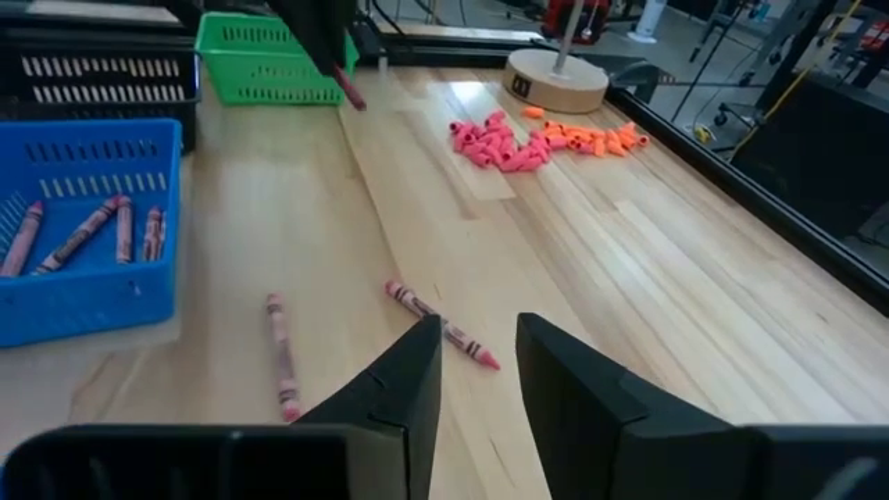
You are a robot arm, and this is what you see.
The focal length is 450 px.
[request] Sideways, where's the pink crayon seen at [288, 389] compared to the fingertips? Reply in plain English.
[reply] About 9.4 centimeters left, I think.
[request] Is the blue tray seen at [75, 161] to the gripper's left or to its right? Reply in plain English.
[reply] Easy: left.
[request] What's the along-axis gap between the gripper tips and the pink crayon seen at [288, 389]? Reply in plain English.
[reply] Around 10.5 centimeters to go.
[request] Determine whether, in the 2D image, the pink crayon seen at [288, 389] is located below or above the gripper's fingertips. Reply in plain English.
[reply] In the 2D image, the pink crayon seen at [288, 389] is below the gripper's fingertips.
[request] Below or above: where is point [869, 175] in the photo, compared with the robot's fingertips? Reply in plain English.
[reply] Point [869, 175] appears above the robot's fingertips in the photo.
